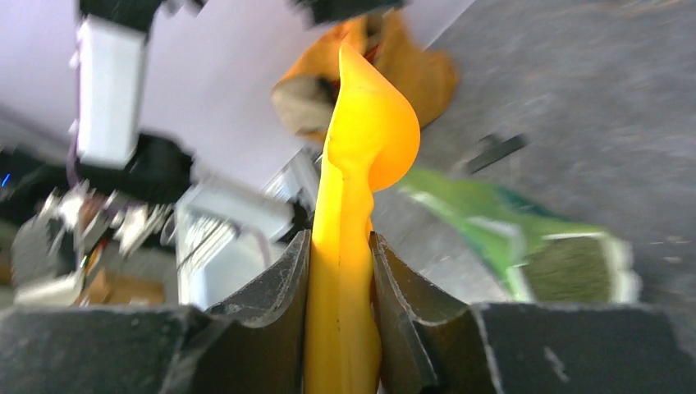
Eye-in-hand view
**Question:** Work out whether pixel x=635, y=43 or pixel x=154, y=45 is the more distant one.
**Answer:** pixel x=154, y=45

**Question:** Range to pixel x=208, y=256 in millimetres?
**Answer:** 1071 mm

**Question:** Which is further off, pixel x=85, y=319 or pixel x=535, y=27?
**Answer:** pixel x=535, y=27

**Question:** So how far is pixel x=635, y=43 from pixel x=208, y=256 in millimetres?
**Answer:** 1092 mm

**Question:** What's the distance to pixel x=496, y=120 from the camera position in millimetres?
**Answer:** 621 mm

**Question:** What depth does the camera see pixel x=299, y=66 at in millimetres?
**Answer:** 659 mm

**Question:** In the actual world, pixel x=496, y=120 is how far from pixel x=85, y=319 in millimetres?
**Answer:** 672 mm

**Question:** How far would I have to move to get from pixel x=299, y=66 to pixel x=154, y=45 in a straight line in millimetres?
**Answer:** 281 mm

